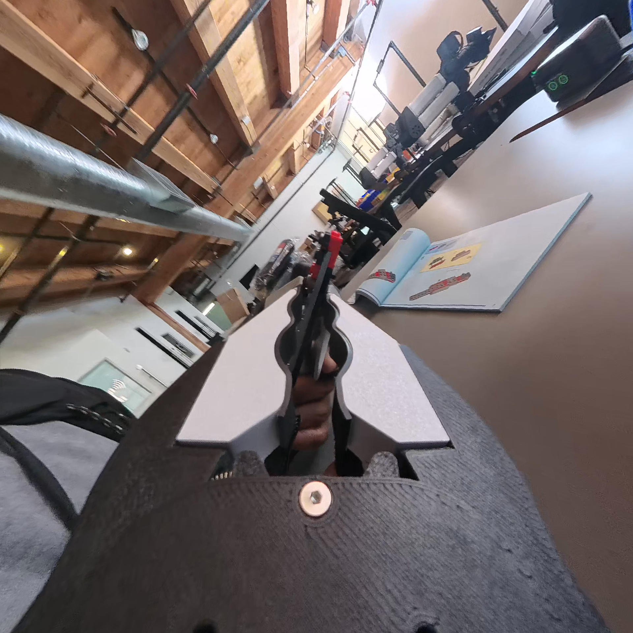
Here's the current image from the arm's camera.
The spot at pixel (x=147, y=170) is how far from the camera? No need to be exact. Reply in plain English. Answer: 9 ft from the camera.
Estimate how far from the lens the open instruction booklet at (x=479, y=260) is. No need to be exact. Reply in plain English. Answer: About 1 ft.
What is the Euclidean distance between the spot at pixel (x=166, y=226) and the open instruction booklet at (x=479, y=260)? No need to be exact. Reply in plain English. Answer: ~13 ft
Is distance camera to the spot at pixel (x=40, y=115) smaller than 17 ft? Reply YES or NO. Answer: YES
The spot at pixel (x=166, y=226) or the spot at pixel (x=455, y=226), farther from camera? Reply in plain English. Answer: I'd go with the spot at pixel (x=166, y=226).
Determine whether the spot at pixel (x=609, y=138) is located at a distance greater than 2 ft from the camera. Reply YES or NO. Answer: NO
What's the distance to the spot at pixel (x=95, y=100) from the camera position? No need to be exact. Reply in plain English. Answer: Roughly 8 ft from the viewpoint.
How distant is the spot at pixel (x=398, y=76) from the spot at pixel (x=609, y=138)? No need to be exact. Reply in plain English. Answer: Best guess: 16 ft.
